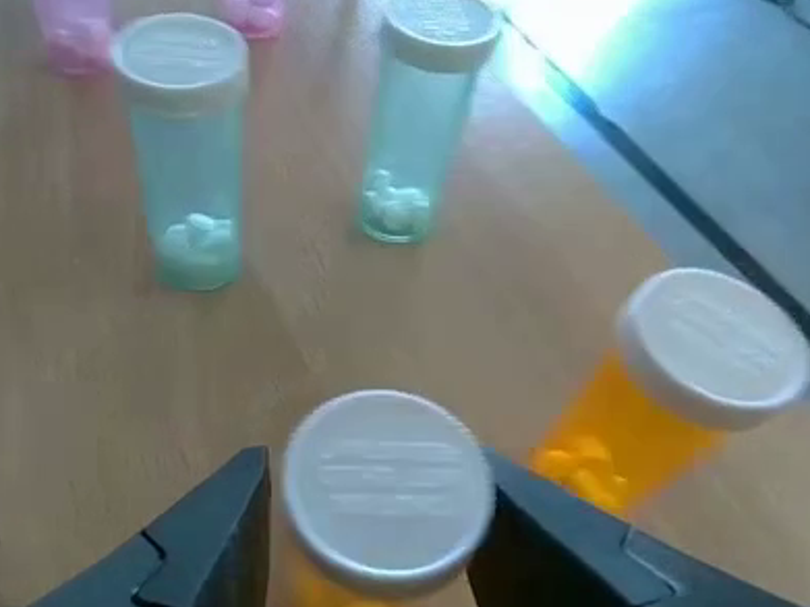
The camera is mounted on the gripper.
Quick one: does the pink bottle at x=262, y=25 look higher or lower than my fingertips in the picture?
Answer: higher
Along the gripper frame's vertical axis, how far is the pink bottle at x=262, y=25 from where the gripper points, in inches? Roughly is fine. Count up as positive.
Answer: 3
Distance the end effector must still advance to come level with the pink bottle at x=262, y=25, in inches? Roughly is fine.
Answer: 7
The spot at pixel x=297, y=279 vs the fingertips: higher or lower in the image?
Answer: higher
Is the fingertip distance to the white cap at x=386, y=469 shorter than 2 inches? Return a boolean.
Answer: true
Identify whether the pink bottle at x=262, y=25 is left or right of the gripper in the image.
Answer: left
